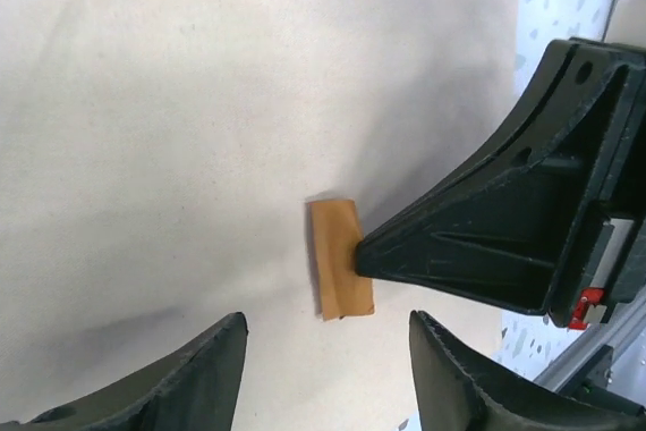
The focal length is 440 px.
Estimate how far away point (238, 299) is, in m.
0.174
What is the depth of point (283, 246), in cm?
18.3
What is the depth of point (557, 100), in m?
0.154
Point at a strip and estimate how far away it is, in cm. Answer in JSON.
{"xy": [340, 259], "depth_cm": 19.7}
